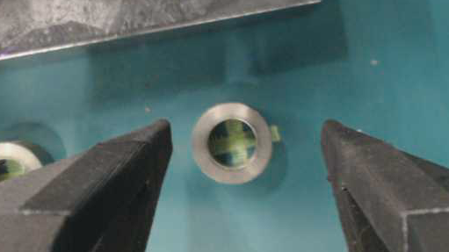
Prompt: Teleop here, how wide is the washer at (229, 142) so I can set the jaws?
Response: 2.5 cm

Prompt: i need the depth for the washer at (229, 142)
Response: 18.4 cm

